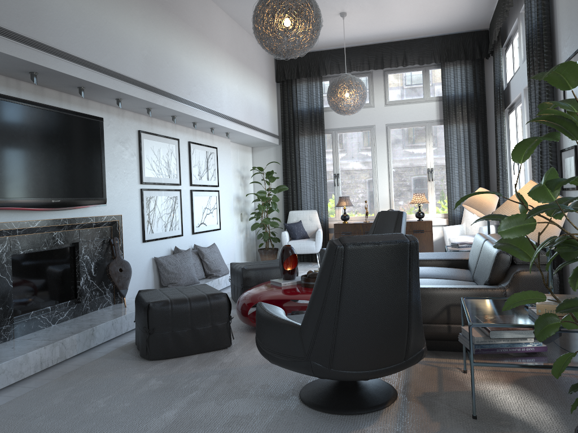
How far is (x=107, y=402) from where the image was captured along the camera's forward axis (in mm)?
2517

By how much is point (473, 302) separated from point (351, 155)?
5.37 m

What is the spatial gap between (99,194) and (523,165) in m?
4.80

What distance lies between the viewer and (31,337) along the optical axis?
3270 millimetres

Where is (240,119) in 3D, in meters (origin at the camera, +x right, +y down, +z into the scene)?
(-0.62, -0.99, 6.44)

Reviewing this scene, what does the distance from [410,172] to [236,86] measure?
9.76 feet

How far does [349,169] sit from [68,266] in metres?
4.87

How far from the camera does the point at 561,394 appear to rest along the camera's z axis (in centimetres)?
235

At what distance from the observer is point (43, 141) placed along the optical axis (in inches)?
137

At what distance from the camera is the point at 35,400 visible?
2.58 m

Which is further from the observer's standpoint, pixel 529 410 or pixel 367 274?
pixel 529 410

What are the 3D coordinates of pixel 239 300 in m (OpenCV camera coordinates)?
(-0.38, 0.79, 3.81)

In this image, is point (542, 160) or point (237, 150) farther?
point (237, 150)

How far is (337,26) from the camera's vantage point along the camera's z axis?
6.77 meters

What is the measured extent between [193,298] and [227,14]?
4097 millimetres

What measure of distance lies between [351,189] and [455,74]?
89.2 inches

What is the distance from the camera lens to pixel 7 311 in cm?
322

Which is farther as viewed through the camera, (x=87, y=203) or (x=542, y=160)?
(x=542, y=160)

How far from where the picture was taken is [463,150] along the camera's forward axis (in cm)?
726

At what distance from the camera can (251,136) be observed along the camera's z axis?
22.5ft

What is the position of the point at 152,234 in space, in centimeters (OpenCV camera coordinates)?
(-136, 38, 496)

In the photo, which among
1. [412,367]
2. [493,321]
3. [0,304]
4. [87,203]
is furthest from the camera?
[87,203]

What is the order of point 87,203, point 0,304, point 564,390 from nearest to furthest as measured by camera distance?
point 564,390 → point 0,304 → point 87,203
